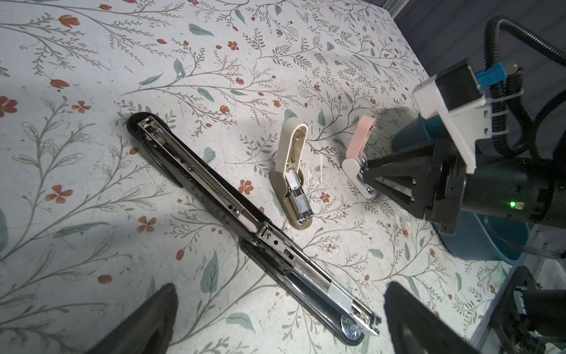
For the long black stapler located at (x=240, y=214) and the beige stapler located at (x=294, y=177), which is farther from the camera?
The beige stapler
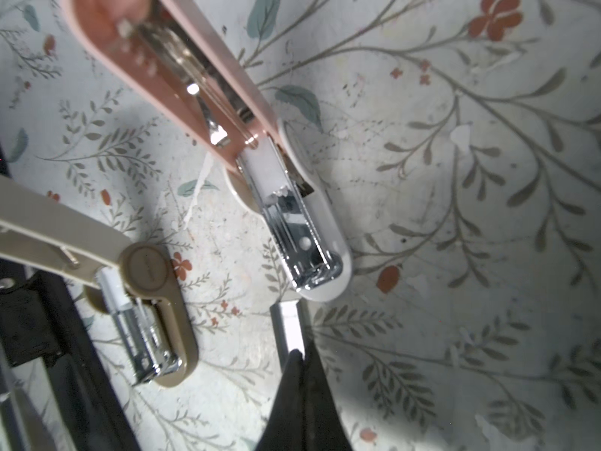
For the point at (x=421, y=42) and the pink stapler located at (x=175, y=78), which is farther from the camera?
The point at (x=421, y=42)
